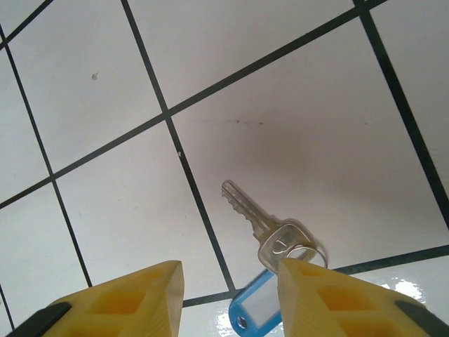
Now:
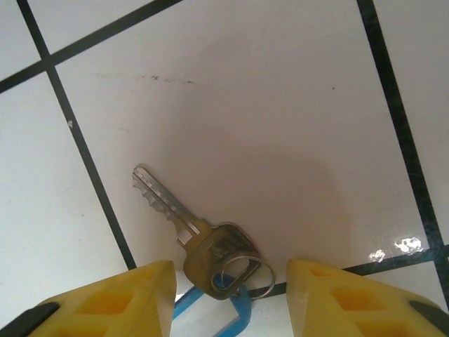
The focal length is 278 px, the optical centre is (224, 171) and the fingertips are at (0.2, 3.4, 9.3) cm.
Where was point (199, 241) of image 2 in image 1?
[269, 235]
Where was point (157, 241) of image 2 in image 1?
[238, 235]
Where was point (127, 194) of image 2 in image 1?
[217, 201]
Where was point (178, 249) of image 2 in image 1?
[254, 241]
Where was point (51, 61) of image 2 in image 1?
[169, 113]
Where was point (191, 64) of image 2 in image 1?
[262, 111]
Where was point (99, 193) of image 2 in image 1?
[198, 202]
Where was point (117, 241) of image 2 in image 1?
[209, 236]
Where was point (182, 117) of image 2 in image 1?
[256, 147]
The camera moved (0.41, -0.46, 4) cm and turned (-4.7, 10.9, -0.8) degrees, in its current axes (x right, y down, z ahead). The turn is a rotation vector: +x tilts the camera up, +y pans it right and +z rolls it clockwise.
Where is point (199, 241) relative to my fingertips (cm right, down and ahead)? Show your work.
In image 1: (269, 235)
Lens distortion: small
Corrected for the turn = (269, 235) rotated by (4.7, -10.9, 0.8) degrees = (215, 211)
Parallax in y = 211 - 241 = -30 px
Pixels from centre = 211 - 171 = 40 px
Depth = (focal length × move down - pixels from centre × move ahead) / parallax = (278 × (-0.46) - 40 × 4) / (-30) = (-127.88 - 160) / (-30) = -287.88 / (-30) = 9.6 cm
Right of the camera = (x - centre x) × depth / focal length = (199 - 224) × 9.6 / 278 = -0.9 cm
Down from the camera = (y - centre y) × depth / focal length = (241 - 171) × 9.6 / 278 = 2.4 cm
From the fingertips = (right, down, depth) - fingertips = (-0.9, 2.4, 9.6) - (0.2, 3.4, 9.3) = (-1.1, -1.0, 0.3) cm
Would closing now pinch that exact spot? maybe
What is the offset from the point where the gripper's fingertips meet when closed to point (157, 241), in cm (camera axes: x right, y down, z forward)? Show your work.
In image 1: (238, 235)
Lens distortion: small
Corrected for the turn = (238, 235) rotated by (4.7, -10.9, 0.8) degrees = (184, 212)
Parallax in y = 212 - 241 = -29 px
Pixels from centre = 212 - 171 = 41 px
Depth = (focal length × move down - pixels from centre × move ahead) / parallax = (278 × (-0.46) - 41 × 4) / (-29) = (-127.88 - 164) / (-29) = -291.88 / (-29) = 10.1 cm
Right of the camera = (x - centre x) × depth / focal length = (157 - 224) × 10.1 / 278 = -2.4 cm
Down from the camera = (y - centre y) × depth / focal length = (241 - 171) × 10.1 / 278 = 2.5 cm
From the fingertips = (right, down, depth) - fingertips = (-2.4, 2.5, 10.1) - (0.2, 3.4, 9.3) = (-2.6, -0.9, 0.8) cm
Would closing now pinch that exact spot? maybe
